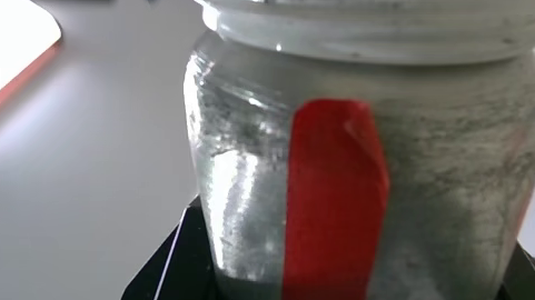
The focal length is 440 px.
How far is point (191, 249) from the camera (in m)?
0.068
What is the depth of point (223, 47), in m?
0.060
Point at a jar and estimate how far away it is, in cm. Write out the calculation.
Location: (426, 62)
Edge pixels: (196, 171), (532, 189)
Span in the image = sqrt((532 - 196)^2 + (189 - 171)^2) = 336 px
Physical span ≈ 4.6 cm
Distance from the camera = focal length * physical span / span in the image = 440 * 4.6 / 336 = 6.0 cm
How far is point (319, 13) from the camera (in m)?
0.054
